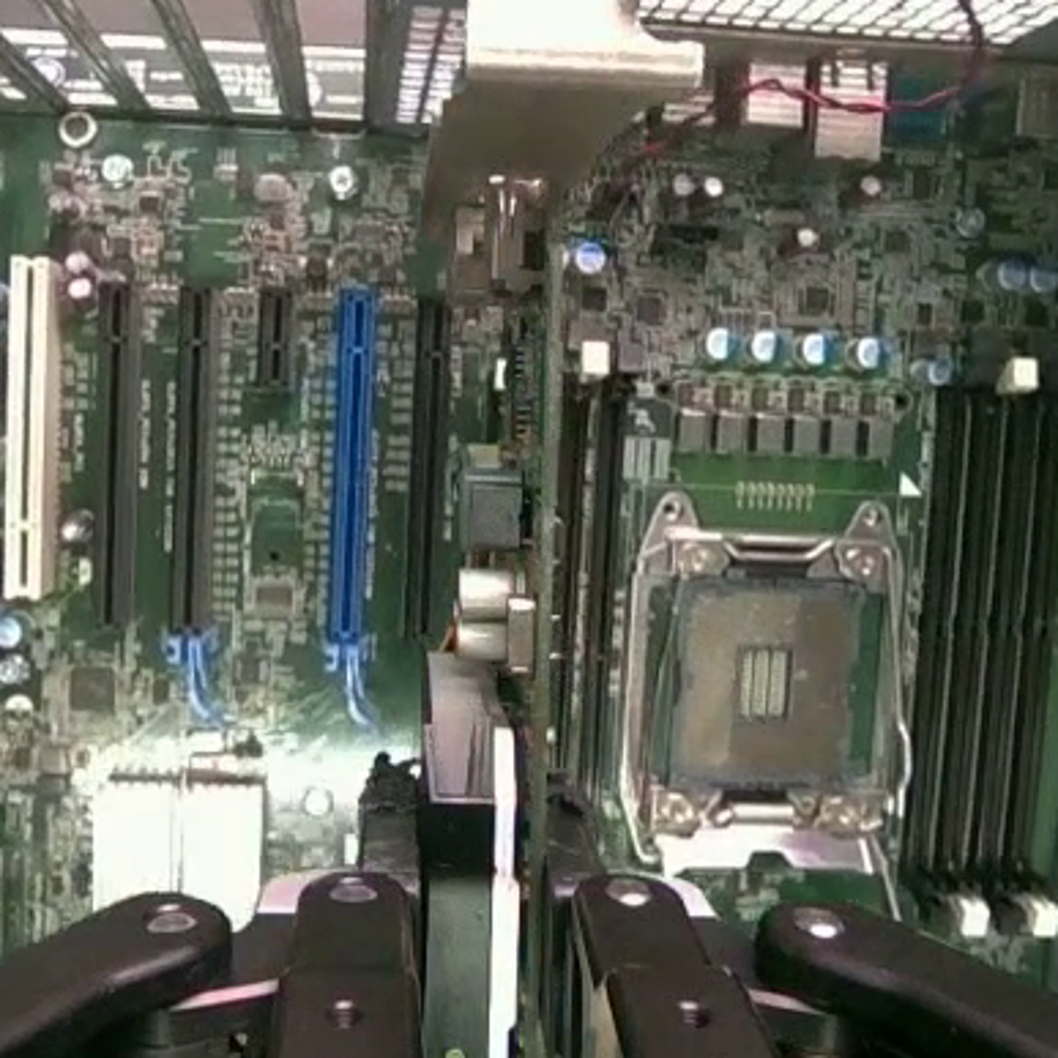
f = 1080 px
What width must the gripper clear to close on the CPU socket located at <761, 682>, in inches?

3.1 inches

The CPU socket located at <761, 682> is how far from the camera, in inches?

11.7 inches

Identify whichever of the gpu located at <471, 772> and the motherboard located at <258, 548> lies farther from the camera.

The motherboard

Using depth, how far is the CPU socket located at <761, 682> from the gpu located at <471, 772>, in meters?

0.186 meters

